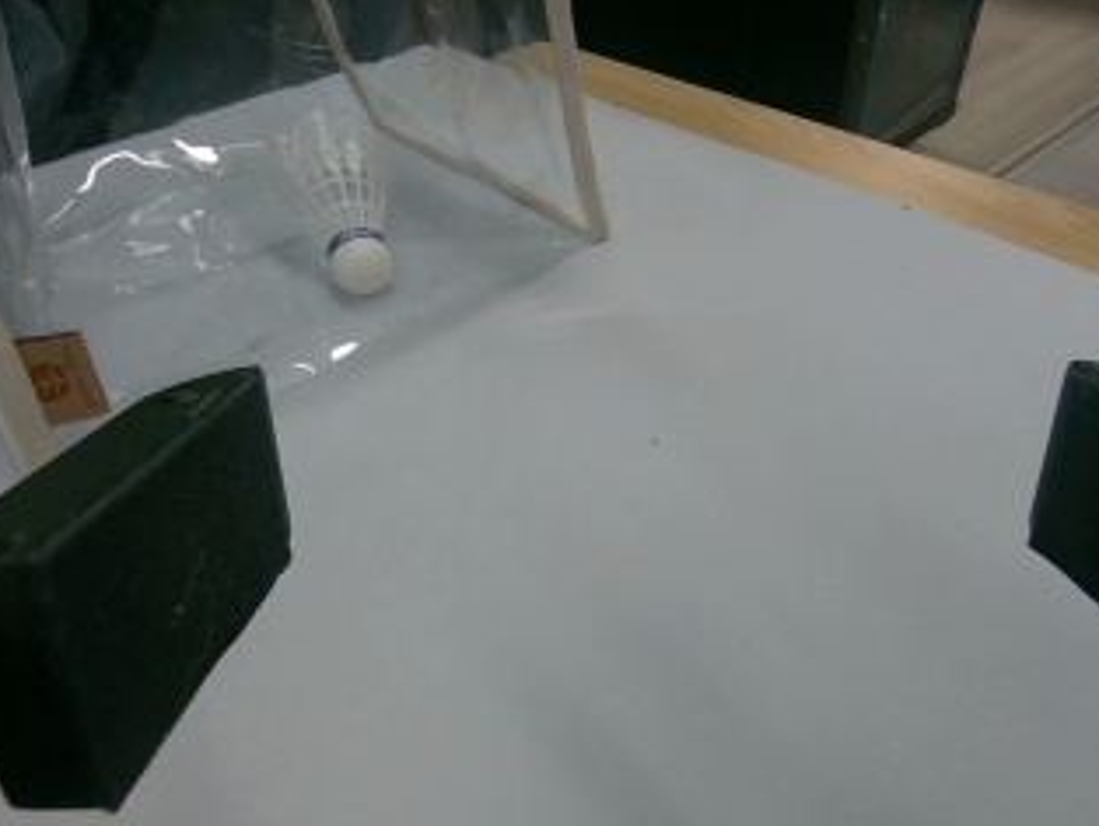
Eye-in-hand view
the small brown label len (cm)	2.8
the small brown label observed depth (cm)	23.8
